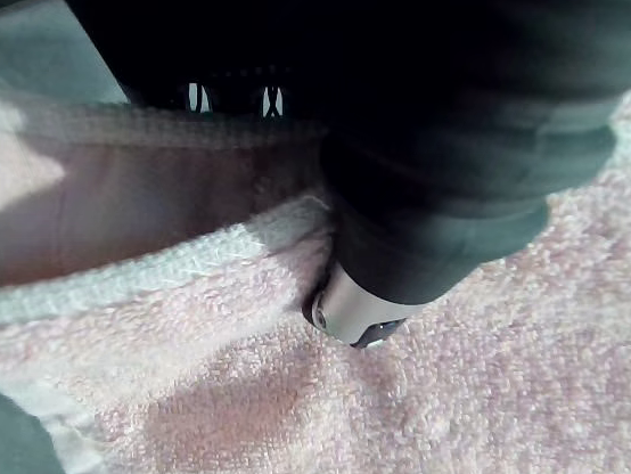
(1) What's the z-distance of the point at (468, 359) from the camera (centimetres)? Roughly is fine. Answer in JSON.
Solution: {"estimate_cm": 11}
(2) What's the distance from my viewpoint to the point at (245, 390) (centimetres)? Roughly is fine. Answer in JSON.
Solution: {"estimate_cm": 12}
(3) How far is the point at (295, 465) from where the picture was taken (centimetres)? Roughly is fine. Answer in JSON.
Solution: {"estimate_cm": 11}
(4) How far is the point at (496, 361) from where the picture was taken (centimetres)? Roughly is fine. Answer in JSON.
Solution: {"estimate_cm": 11}
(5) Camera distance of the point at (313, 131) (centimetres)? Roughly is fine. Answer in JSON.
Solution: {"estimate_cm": 9}
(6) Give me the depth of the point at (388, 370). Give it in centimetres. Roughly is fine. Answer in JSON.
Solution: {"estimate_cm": 11}
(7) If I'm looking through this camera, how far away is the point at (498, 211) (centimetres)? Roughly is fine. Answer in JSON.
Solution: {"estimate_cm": 7}
